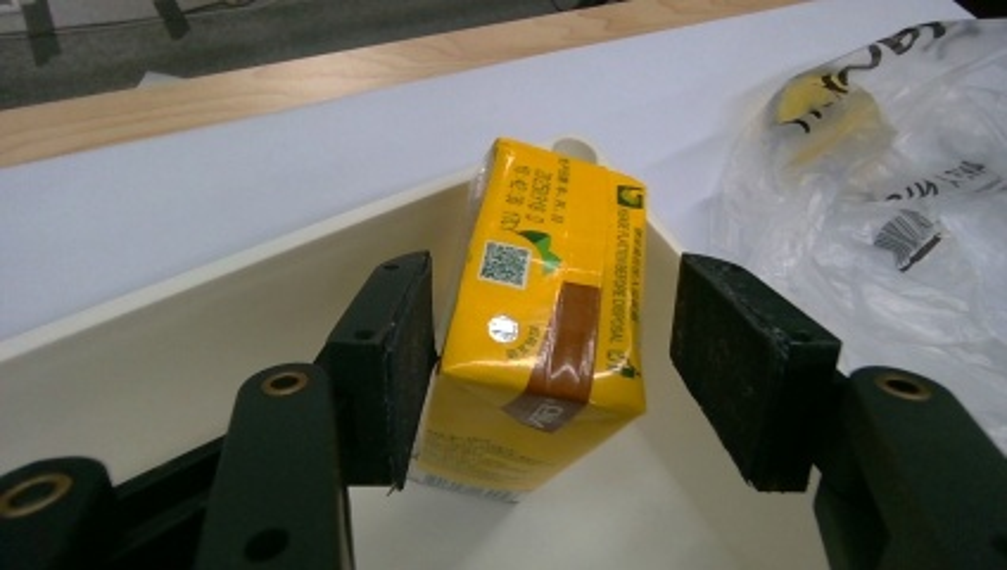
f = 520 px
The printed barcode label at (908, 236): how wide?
About 24 millimetres across.
